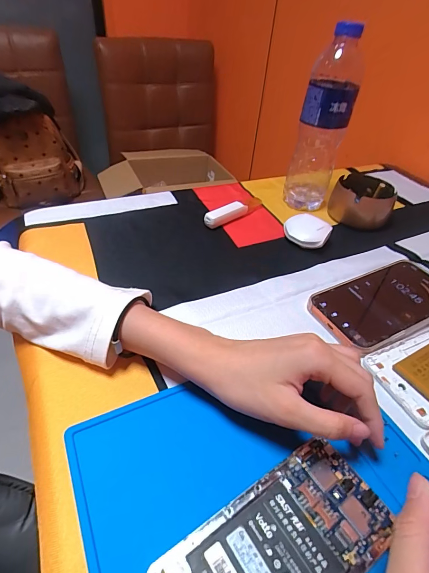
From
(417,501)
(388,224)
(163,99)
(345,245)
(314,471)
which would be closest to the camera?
(417,501)

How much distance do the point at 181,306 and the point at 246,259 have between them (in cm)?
12.0

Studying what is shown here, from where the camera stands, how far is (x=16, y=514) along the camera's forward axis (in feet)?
1.278

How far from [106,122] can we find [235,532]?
1.290 m

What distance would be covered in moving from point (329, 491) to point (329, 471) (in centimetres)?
1.3

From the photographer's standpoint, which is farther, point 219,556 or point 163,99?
point 163,99

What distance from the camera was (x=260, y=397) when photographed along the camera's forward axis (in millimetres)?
222

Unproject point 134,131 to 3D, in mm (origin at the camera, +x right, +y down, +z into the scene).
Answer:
(-285, -548, 1200)

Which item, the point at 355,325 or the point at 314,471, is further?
the point at 355,325

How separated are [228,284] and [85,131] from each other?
1.139 meters

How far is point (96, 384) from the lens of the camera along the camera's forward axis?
0.272 m

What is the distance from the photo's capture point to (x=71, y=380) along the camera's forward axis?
0.895 feet

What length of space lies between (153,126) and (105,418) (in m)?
1.179

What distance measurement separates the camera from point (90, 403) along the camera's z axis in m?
0.257

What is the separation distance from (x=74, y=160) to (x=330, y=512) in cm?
119.4

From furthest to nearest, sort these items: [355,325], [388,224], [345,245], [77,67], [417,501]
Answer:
[77,67] > [388,224] > [345,245] > [355,325] > [417,501]

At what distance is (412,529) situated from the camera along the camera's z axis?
0.509ft

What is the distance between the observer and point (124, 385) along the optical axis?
0.893ft

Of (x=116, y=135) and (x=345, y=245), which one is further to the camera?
(x=116, y=135)

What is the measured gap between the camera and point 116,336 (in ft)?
0.855

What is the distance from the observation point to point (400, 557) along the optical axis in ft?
0.487

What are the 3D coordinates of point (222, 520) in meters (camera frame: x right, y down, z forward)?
(0.005, 0.141, 0.204)

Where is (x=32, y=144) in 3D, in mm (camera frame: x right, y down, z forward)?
(-501, -389, 929)
